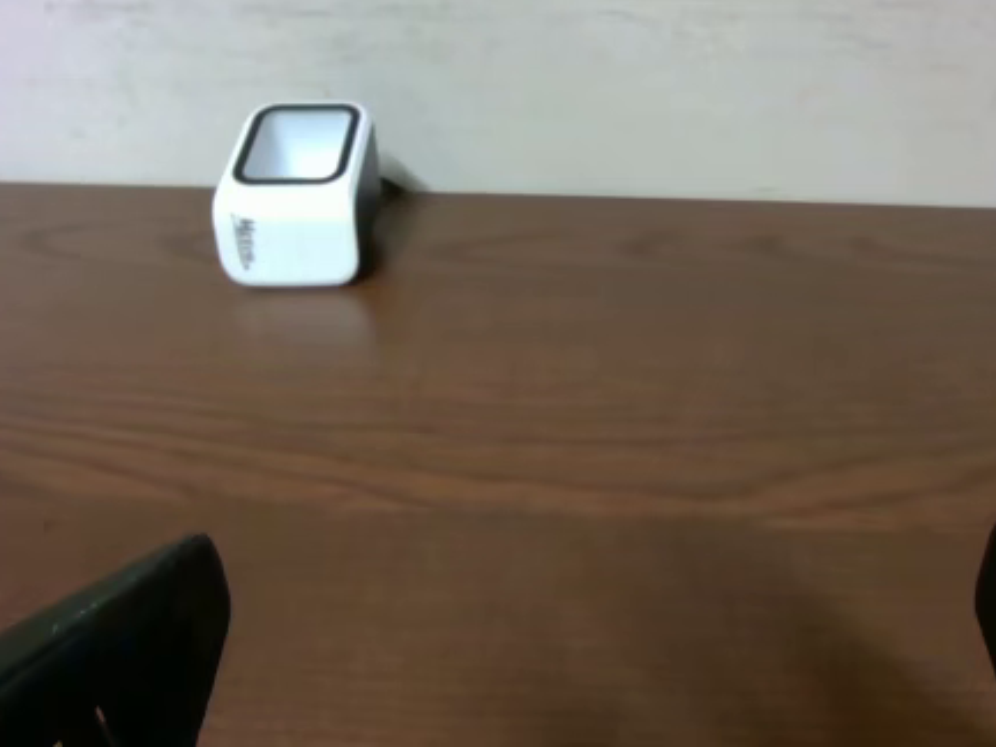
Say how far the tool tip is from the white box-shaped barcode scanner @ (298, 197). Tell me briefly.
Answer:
Estimated at 0.410 m.
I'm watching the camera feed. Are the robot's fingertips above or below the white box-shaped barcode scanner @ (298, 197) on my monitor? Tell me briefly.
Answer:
The robot's fingertips appear below the white box-shaped barcode scanner @ (298, 197) in the picture.
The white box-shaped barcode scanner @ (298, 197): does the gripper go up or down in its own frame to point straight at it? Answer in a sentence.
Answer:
It's down.
